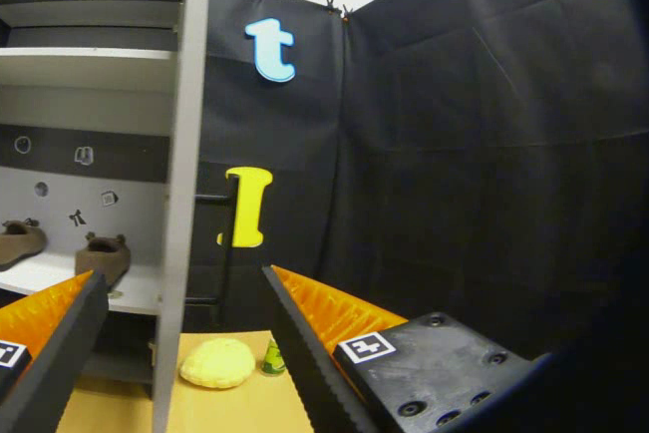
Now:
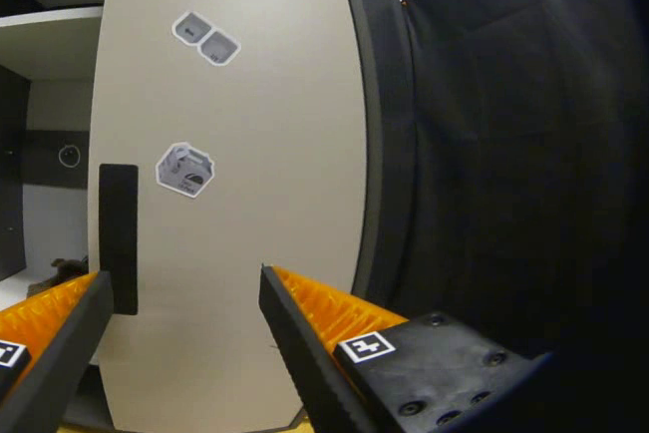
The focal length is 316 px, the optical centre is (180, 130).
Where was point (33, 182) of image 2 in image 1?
out of view
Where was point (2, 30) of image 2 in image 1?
out of view
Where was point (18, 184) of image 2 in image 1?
out of view
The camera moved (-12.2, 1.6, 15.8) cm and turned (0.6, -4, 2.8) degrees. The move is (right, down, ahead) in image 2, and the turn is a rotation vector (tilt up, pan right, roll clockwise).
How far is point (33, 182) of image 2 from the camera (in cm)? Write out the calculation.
In image 1: out of view, so can't triangulate
Estimated depth ≈ 62.2 cm
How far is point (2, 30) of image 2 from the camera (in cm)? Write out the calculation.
In image 1: out of view, so can't triangulate
Estimated depth ≈ 35.0 cm
